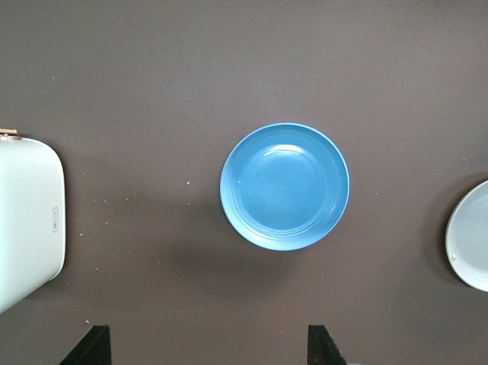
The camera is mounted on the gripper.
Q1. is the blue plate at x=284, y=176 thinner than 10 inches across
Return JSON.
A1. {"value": true}

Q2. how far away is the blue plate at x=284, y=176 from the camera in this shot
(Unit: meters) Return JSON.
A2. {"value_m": 0.529}

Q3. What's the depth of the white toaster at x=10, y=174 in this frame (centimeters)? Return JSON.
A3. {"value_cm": 40.0}

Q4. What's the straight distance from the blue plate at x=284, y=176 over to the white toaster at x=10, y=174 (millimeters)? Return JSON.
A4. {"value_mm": 374}

